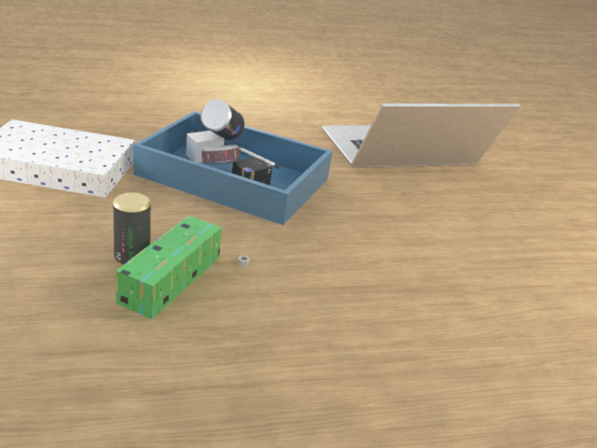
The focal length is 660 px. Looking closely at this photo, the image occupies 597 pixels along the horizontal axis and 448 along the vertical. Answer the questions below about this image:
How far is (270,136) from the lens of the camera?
1.589 meters

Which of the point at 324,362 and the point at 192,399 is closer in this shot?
the point at 192,399

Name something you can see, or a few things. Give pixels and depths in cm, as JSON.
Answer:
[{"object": "box", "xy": [201, 142], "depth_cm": 154.5}, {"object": "can", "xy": [131, 225], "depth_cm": 113.7}]

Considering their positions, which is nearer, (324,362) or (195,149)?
(324,362)

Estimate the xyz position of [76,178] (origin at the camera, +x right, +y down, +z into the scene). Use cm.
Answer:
(-46.9, -9.6, 136.6)

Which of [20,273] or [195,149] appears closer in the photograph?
[20,273]

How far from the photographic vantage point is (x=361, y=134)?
182.4 centimetres

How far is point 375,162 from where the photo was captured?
1665 mm

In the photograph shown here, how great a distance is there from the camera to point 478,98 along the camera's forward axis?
2254 millimetres

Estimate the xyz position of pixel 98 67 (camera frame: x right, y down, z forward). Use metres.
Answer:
(-0.639, -0.499, 2.066)

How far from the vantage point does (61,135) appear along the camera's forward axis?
4.877 ft

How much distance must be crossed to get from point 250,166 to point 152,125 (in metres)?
0.407

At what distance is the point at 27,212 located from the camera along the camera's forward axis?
129.4cm

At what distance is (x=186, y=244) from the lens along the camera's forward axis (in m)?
1.146

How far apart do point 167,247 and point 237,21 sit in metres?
1.843

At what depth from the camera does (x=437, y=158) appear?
1707mm

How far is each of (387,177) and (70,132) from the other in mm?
771

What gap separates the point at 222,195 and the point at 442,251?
1.564 feet
